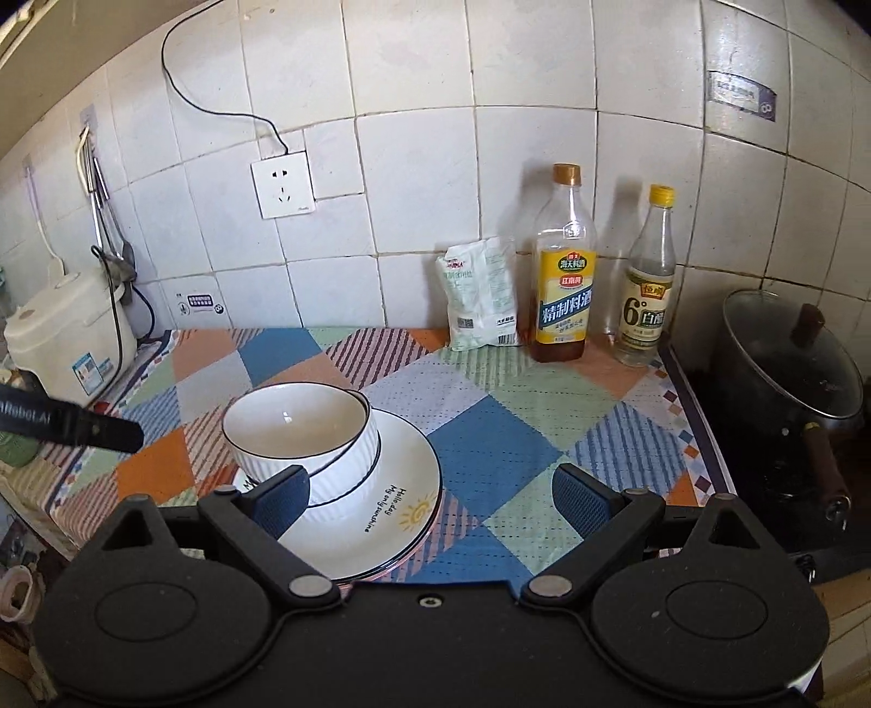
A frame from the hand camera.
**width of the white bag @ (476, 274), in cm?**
9.1 centimeters

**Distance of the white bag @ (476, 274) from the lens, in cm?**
52.3 centimeters

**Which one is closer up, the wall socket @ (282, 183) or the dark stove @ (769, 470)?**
The dark stove

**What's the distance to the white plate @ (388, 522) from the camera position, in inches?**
13.6 inches

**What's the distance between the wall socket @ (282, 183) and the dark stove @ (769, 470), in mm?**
751 millimeters

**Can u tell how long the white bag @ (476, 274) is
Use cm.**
13.8 centimeters

